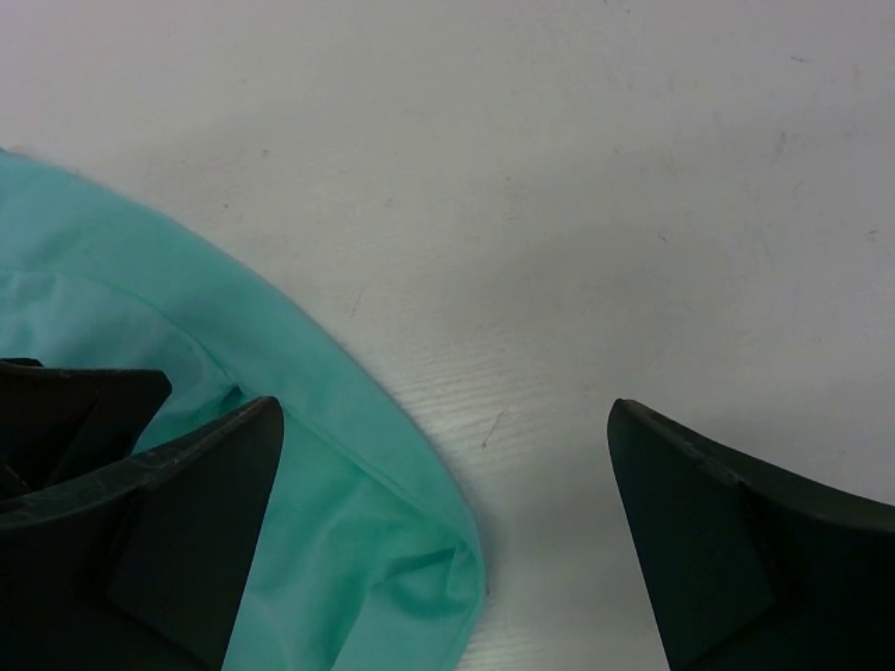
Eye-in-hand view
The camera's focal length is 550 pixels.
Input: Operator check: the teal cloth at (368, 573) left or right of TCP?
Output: left
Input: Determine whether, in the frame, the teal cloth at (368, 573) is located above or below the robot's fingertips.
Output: below
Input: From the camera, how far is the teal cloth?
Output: approximately 26.4 cm
